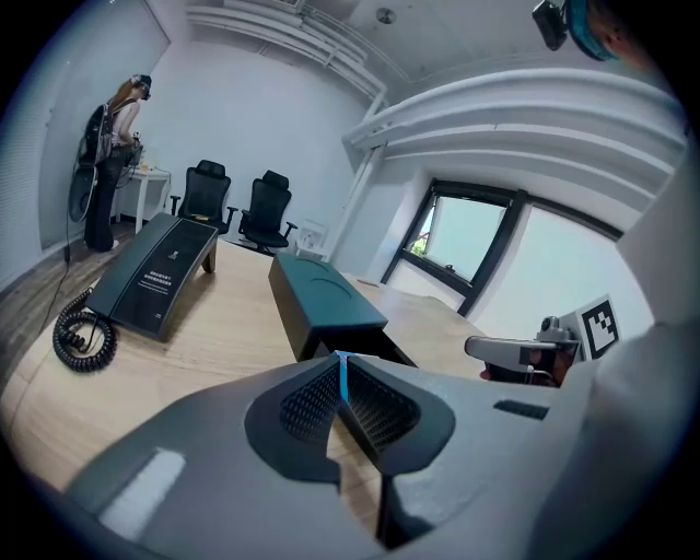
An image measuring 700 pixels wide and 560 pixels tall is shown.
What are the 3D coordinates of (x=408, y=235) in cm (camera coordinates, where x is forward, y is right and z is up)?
(170.7, 65.0, 44.4)

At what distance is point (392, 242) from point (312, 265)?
146.2 centimetres

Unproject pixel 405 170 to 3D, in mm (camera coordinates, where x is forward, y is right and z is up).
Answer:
(1583, 623, 1175)

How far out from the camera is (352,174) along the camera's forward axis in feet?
7.373

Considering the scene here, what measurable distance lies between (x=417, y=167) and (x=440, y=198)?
416 mm

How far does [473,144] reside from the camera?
37.68 inches

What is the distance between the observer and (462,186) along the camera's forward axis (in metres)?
1.298

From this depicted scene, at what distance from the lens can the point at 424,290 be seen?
1.541 m

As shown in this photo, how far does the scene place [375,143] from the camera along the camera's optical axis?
1.685m

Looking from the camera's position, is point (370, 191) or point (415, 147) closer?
point (415, 147)

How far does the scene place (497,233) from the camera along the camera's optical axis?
99.4 cm

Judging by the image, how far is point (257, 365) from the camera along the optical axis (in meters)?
0.174

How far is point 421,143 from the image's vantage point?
4.440 ft

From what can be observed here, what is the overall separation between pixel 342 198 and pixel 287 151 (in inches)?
40.21

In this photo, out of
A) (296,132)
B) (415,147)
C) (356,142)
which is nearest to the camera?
(415,147)

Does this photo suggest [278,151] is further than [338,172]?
No

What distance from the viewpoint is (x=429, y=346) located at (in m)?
0.404

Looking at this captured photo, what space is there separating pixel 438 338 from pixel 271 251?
2.299 meters

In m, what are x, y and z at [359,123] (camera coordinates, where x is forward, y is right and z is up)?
(1.897, 0.156, 2.250)

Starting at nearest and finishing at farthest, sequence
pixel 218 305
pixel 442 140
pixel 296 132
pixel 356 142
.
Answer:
pixel 218 305
pixel 442 140
pixel 296 132
pixel 356 142

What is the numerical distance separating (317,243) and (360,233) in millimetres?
740

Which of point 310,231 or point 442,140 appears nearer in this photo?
point 442,140

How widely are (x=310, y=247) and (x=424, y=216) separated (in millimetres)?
1417
